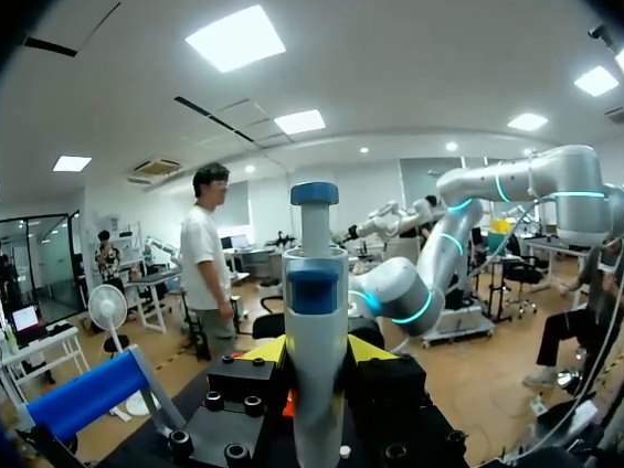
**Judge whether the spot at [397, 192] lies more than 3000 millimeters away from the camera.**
Yes.

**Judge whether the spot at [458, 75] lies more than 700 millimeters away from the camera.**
Yes.

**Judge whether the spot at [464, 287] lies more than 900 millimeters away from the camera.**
Yes.

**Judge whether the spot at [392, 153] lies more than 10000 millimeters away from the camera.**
No.

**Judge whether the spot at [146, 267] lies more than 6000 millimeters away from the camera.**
No.

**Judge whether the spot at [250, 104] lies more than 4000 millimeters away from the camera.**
No.

